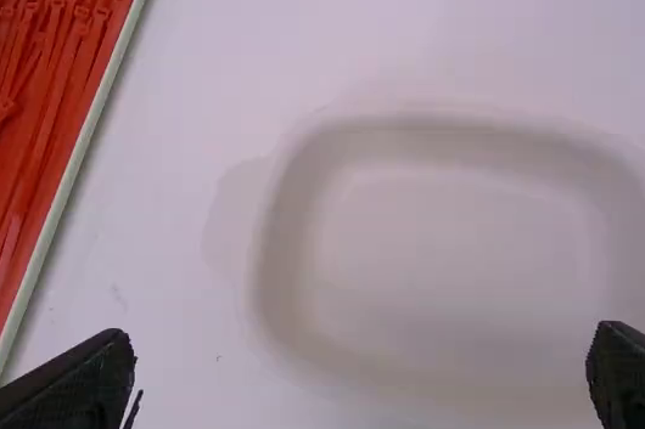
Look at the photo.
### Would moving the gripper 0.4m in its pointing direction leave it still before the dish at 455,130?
no

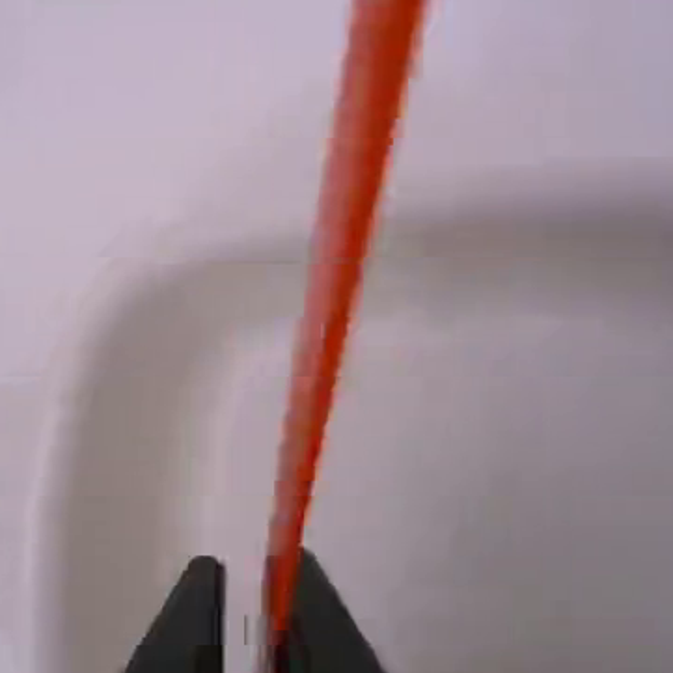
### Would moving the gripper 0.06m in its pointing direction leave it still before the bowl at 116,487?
yes

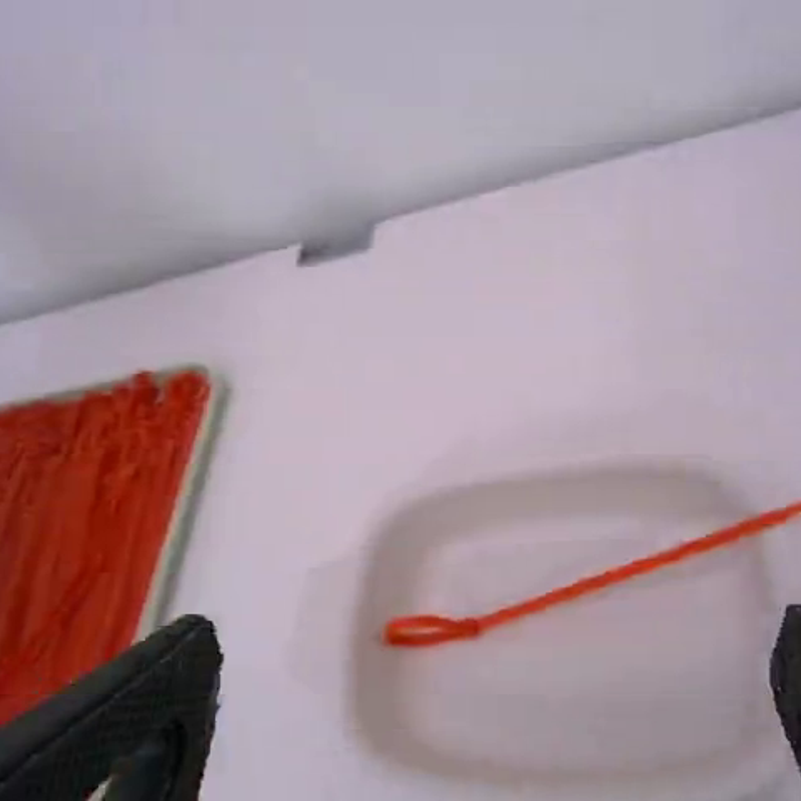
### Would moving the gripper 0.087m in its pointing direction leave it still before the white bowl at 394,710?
yes

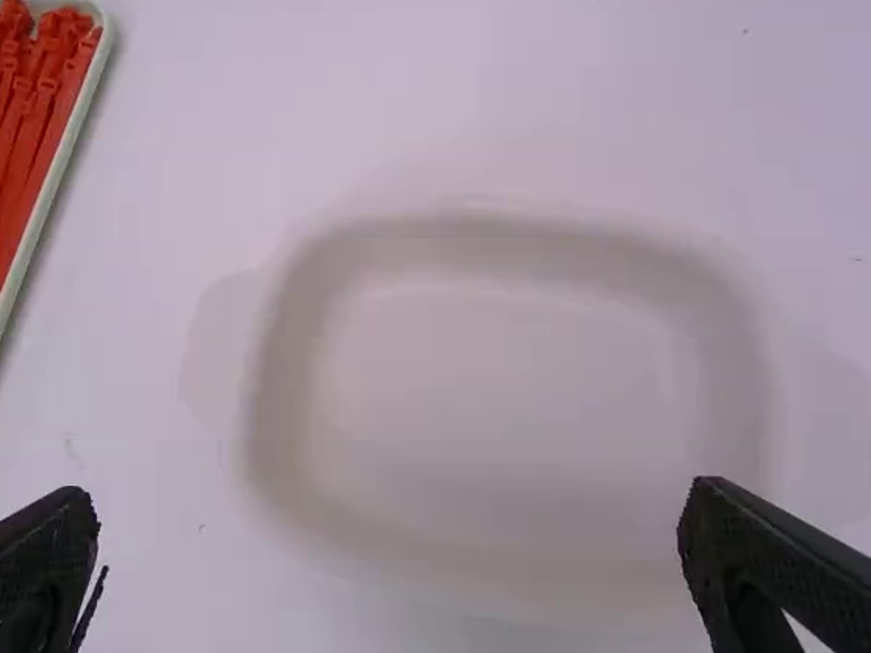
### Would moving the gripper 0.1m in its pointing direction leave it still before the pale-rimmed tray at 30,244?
yes

